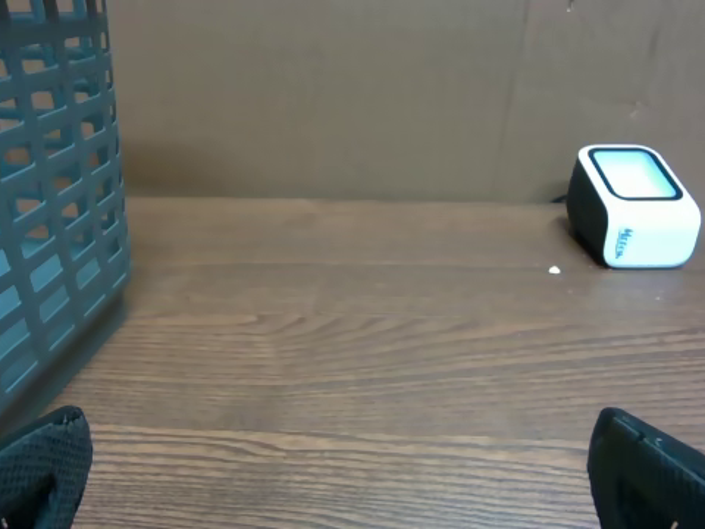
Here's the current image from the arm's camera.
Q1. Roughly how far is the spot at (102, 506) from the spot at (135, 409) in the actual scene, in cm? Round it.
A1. ~7 centimetres

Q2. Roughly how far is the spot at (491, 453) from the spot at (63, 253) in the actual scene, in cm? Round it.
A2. ~29 centimetres

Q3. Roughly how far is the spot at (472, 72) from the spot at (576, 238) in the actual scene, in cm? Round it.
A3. ~22 centimetres

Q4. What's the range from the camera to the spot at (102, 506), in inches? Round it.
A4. The camera is 10 inches from the spot at (102, 506).

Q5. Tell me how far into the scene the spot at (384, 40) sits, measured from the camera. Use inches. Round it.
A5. Around 21 inches.

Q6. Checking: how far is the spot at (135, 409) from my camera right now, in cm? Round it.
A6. Looks like 31 centimetres.

